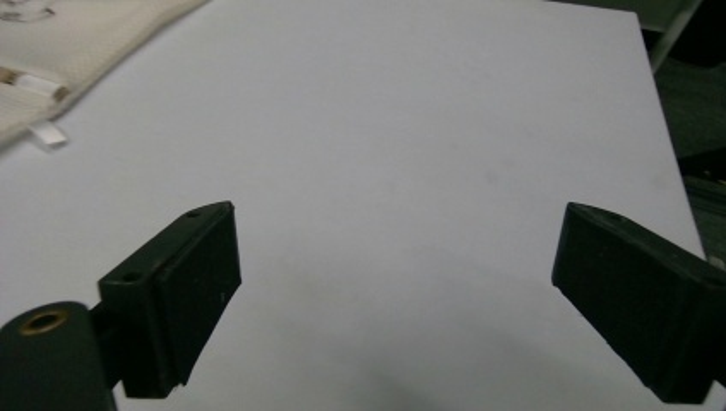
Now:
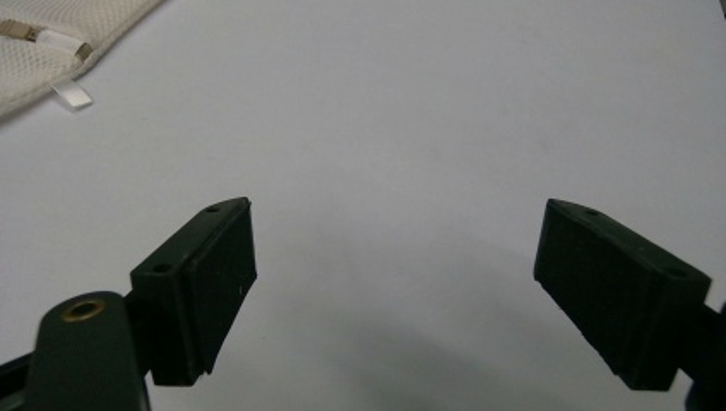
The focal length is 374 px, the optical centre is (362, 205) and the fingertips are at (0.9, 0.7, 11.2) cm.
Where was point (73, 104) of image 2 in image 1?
[47, 142]
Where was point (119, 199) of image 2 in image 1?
[91, 236]
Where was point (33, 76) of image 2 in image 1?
[9, 115]
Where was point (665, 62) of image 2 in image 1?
[602, 98]
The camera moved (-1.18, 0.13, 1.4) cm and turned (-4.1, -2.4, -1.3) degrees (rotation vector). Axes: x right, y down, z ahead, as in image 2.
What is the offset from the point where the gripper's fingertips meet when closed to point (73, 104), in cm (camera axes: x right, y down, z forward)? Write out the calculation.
In image 1: (47, 142)
Lens distortion: small
Without the rotation = (47, 142) rotated by (4.1, 2.4, 1.3) degrees = (70, 110)
Parallax in y = 110 - 104 = 6 px, too small to triangulate
Depth by eye ≈ 20.8 cm
Right of the camera ≈ -16.3 cm
Down from the camera ≈ -5.7 cm
Offset = (right, down, depth) - fingertips = (-16.3, -5.7, 20.8) - (0.9, 0.7, 11.2) = (-17.2, -6.4, 9.6) cm
Between the fingers? no
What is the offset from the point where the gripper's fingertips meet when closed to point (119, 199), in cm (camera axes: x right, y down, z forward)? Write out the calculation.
In image 1: (91, 236)
Lens distortion: small
Without the rotation = (91, 236) rotated by (4.1, 2.4, 1.3) degrees = (115, 203)
Parallax in x = 115 - 119 = -4 px, too small to triangulate
Depth by eye ≈ 16.8 cm
Right of the camera ≈ -11.1 cm
Down from the camera ≈ -0.3 cm
Offset = (right, down, depth) - fingertips = (-11.1, -0.3, 16.8) - (0.9, 0.7, 11.2) = (-12.0, -1.0, 5.6) cm
Between the fingers? no
